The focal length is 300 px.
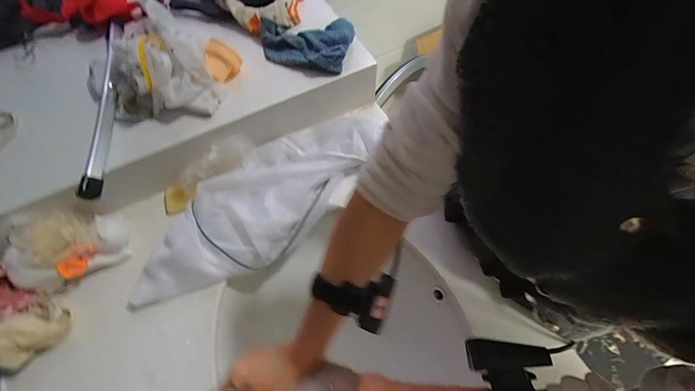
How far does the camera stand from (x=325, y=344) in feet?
1.125

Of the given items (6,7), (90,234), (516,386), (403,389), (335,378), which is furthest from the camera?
(6,7)

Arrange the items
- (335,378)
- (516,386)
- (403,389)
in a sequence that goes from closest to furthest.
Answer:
1. (516,386)
2. (403,389)
3. (335,378)

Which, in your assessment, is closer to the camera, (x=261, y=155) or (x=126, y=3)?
(x=261, y=155)

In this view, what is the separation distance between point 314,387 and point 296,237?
241 millimetres

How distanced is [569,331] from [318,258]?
42.6 cm

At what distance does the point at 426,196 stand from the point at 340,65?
32.9 centimetres

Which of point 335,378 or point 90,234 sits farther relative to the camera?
point 90,234

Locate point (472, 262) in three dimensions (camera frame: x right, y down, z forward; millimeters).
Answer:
(198, 105, 466)

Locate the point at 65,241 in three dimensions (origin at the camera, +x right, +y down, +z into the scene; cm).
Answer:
(-40.5, 6.6, 42.4)

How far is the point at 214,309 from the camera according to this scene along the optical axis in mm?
451

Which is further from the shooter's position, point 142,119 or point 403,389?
point 142,119

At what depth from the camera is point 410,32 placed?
1469 millimetres

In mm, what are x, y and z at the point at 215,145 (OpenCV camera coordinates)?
(-217, -82, 487)

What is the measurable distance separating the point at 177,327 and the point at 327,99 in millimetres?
440

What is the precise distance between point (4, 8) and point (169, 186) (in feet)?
1.531

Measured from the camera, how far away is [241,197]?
1.557ft

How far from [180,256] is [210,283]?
2.38 inches

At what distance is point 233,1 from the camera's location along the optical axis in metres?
0.554

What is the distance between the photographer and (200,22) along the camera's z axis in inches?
22.80

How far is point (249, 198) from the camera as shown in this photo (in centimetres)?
47.4

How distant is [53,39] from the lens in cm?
54.9

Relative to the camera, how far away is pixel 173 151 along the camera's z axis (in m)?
0.468
